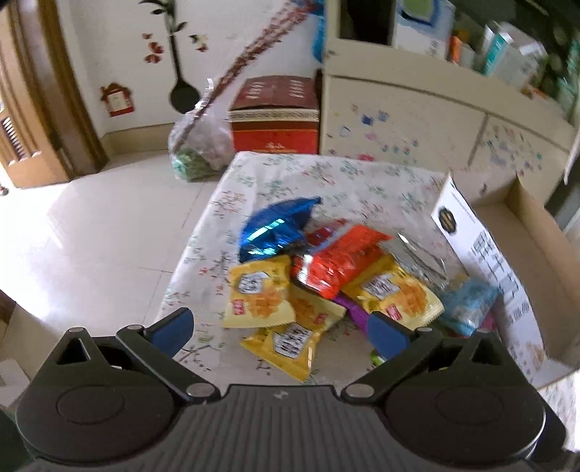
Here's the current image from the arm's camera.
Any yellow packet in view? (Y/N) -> Y
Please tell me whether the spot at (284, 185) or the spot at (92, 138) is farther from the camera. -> the spot at (92, 138)
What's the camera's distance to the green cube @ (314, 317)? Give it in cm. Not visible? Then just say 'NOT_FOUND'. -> NOT_FOUND
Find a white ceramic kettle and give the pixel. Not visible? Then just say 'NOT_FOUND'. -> NOT_FOUND
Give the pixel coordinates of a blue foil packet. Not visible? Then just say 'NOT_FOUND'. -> (276, 229)
